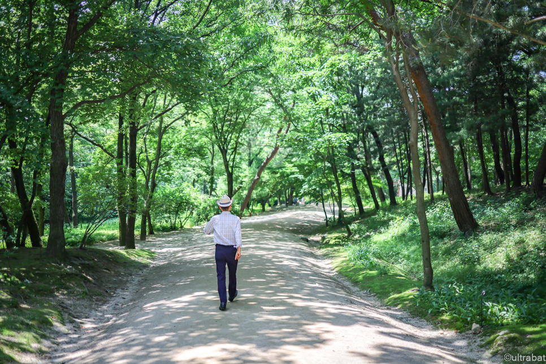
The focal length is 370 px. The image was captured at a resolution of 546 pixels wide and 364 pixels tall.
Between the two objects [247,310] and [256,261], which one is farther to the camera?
[256,261]

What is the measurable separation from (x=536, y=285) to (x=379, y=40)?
14511mm

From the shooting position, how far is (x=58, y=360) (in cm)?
491

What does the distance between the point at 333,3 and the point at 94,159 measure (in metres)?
15.5

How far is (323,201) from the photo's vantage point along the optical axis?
78.5 ft

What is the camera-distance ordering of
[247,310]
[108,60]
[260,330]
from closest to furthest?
[260,330] < [247,310] < [108,60]

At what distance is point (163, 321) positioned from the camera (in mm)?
5641

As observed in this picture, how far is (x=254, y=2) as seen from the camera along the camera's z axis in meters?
10.9

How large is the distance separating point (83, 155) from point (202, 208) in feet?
50.2

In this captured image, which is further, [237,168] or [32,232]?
[237,168]

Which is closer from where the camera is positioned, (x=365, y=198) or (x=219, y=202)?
(x=219, y=202)

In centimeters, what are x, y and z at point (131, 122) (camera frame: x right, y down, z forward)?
(-596, -248, 1568)

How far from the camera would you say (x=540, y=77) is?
14.0 m

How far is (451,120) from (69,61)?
14.5 m

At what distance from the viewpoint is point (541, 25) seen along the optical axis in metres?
9.59

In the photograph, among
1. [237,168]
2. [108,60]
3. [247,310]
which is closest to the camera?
[247,310]

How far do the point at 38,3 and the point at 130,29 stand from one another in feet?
10.1

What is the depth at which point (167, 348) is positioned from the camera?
4.46 meters

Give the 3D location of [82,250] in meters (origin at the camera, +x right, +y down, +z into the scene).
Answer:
(-5.53, 1.98, 10.81)

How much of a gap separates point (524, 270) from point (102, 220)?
1133cm

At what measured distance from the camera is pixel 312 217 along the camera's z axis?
3056cm

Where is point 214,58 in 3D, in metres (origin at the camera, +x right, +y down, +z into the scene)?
(-2.09, -4.42, 13.34)

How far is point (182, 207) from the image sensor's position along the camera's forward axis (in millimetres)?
25344
